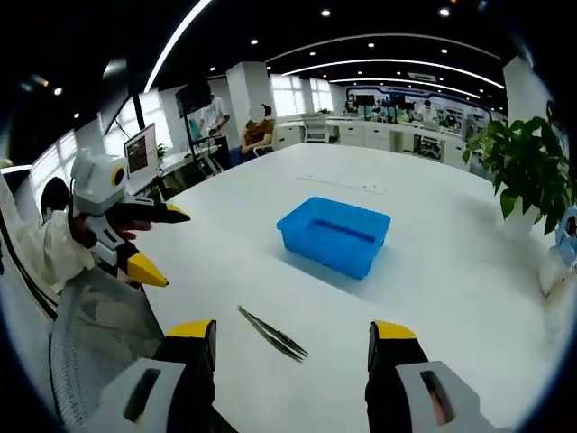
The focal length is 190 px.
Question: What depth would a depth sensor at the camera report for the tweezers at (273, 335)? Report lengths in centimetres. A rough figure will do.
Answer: 21 cm

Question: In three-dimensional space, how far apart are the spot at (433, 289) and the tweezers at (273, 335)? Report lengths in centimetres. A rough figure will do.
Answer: 24 cm

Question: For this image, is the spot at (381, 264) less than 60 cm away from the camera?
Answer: yes

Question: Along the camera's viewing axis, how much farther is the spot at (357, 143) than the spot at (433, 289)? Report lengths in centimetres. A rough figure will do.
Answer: 218 cm

